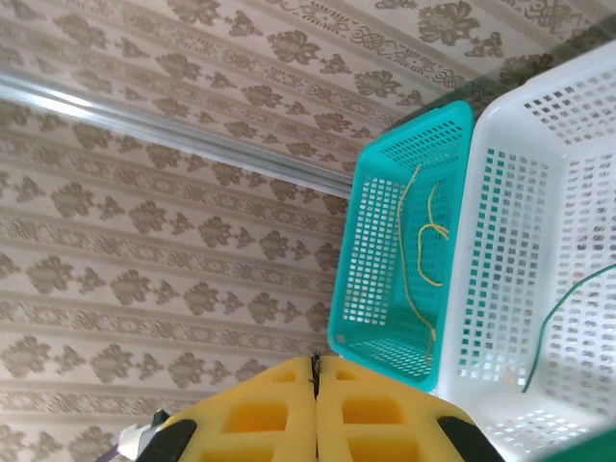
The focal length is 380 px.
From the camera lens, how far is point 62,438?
2.099 ft

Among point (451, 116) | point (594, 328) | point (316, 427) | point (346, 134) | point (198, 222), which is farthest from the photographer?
point (198, 222)

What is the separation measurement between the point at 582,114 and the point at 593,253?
13.9 centimetres

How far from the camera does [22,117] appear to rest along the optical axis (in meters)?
0.68

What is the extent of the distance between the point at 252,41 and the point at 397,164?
308 mm

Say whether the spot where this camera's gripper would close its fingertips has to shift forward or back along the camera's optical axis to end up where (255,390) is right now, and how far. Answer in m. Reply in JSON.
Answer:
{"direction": "back", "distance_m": 0.021}

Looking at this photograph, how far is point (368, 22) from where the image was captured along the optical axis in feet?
1.46

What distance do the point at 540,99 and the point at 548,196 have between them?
4.48 inches

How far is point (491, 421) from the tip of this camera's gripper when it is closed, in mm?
344

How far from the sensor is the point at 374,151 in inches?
25.13

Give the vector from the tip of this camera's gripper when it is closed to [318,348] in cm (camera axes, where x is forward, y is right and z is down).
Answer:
(76.4, 1.5, 23.4)

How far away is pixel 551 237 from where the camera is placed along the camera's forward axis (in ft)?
1.36

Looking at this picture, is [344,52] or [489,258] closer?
[489,258]

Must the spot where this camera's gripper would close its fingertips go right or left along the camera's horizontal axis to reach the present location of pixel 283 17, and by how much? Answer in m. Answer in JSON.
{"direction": "left", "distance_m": 0.035}

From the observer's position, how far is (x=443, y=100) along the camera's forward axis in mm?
569

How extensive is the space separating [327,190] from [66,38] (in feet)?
1.88

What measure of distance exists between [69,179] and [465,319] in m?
0.71

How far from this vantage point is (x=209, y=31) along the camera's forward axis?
0.49 metres

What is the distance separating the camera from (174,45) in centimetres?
53.2

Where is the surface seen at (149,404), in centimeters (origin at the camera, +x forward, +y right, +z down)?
(70.3, -30.4, 32.8)

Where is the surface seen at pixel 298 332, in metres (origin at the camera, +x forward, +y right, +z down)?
(0.845, -0.027, 0.229)

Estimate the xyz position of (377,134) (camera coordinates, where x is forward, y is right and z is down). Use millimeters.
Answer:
(702, 125, -180)

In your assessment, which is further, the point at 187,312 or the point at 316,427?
the point at 187,312

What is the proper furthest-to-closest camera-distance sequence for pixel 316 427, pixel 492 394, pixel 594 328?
pixel 492 394
pixel 594 328
pixel 316 427

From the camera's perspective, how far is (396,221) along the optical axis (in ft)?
2.19

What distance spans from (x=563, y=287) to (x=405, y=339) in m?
0.26

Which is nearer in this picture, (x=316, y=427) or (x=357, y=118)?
(x=316, y=427)
